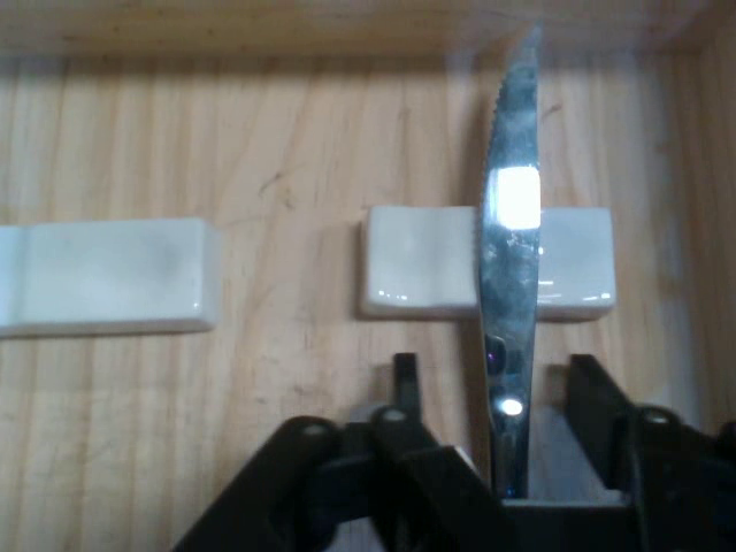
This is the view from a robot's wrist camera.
the camera and pixel [338, 177] more than 160 mm apart? yes
Give me the range from the camera to pixel [375, 46]. (in millimetres) Digits only. 228
Work out how far pixel [81, 488] is from the camera's viewpoint. (in millimetres) Digits only. 203
Say the depth of pixel [6, 124]. (in millimetres) Digits only. 231
I need the actual distance from pixel [209, 464] to pixel [338, 177], not the on-screen one. (in millimetres) Digits only. 96
Give me the range from the camera to pixel [579, 261]. (in millimetres) Digits only. 201
the depth at pixel [143, 309], in millimetres? Digits only. 199
From the camera, how far is pixel [209, 464], in millimetres? Digits only. 204
